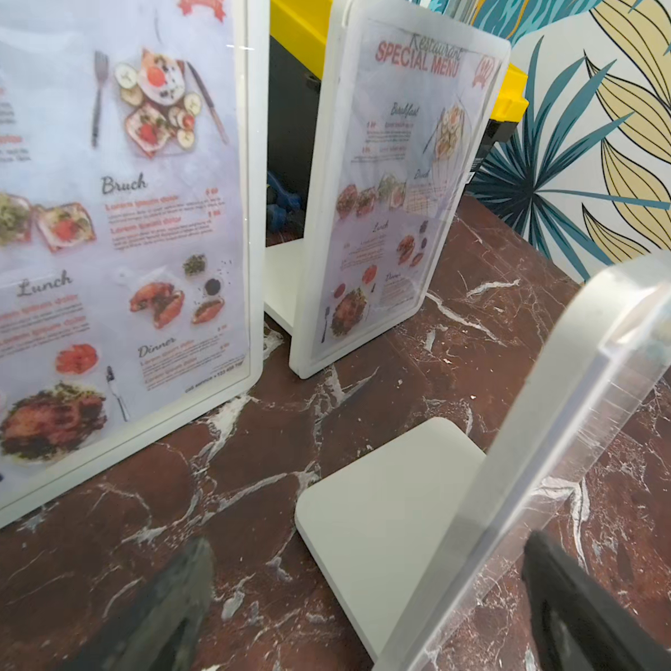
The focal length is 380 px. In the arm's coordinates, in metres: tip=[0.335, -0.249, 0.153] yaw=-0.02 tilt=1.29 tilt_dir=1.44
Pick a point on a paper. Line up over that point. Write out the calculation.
Paper: at (38, 231)
Going straight down, the gripper lands at: (263, 644)
Error right in the picture ~ -0.123 m
Error up in the picture ~ 0.088 m
Picture right, in the arm's axes = (cos(yaw), sin(yaw)) = (cos(-0.02), sin(-0.02)) = (1.000, -0.020)
Picture up, in the arm's axes = (-sin(yaw), cos(yaw)) = (0.020, 1.000)
Move = error right * picture right + error up * picture up = -0.123 * (1.000, -0.020) + 0.088 * (0.020, 1.000) = (-0.121, 0.090) m
Target = tip + move = (0.335, -0.249) + (-0.121, 0.090) = (0.214, -0.159) m
Distance to move = sqrt((-0.121)**2 + 0.090**2) = 0.151 m
Lined up already (within 0.02 m)? 0.151 >= 0.02, so no
